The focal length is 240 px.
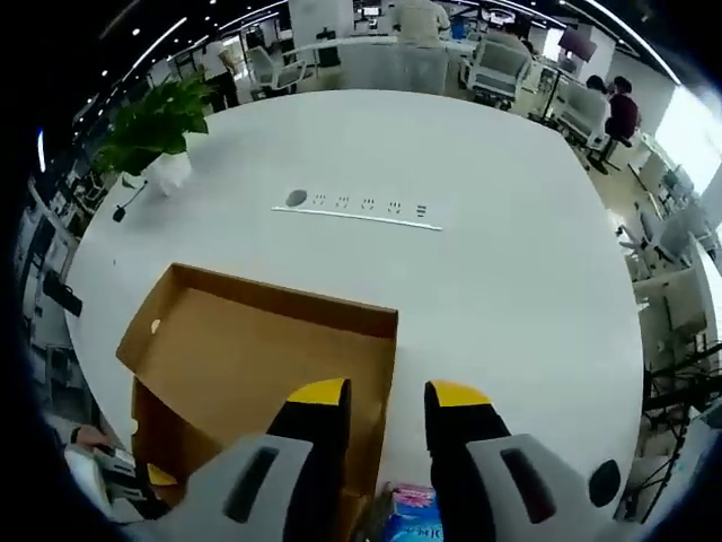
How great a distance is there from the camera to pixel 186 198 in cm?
42.2

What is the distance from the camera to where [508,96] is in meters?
1.426

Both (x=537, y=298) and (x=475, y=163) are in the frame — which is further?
(x=475, y=163)

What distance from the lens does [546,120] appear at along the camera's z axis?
201.9cm

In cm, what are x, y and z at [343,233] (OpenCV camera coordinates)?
(-5.2, -6.2, 34.3)

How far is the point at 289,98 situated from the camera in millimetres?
662

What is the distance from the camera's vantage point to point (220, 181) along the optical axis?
43.4 cm

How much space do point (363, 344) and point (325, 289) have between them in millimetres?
106

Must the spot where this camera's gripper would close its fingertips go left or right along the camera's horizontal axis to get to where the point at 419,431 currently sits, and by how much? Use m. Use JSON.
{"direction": "right", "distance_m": 0.033}

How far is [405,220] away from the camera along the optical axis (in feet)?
1.155

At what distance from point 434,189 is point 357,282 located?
21.6 cm

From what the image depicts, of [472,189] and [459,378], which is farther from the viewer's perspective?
[472,189]

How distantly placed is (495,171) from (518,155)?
13.1 cm

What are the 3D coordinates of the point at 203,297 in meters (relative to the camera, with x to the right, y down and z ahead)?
(-0.223, 0.028, 0.241)

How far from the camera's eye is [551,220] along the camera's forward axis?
1.168 feet

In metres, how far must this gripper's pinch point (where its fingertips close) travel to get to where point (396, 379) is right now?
0.136

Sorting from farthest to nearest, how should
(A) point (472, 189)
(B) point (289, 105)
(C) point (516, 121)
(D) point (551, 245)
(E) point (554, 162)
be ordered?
(B) point (289, 105)
(C) point (516, 121)
(E) point (554, 162)
(A) point (472, 189)
(D) point (551, 245)

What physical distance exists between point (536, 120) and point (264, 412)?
12.390 ft

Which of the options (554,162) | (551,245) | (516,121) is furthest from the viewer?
(516,121)

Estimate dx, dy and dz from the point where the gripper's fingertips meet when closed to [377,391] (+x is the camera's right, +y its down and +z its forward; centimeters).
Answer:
(-1.3, 5.1, 7.3)

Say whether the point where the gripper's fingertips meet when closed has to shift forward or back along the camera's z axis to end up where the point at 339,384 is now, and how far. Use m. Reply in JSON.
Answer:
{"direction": "back", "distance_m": 0.032}

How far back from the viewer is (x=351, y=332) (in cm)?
23.2

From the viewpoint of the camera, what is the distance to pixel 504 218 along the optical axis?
1.163 feet

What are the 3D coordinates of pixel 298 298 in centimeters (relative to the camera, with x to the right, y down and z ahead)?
(-7.6, 2.2, 21.5)

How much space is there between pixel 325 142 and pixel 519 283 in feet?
1.567

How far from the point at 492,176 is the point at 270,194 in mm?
431

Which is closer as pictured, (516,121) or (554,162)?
(554,162)
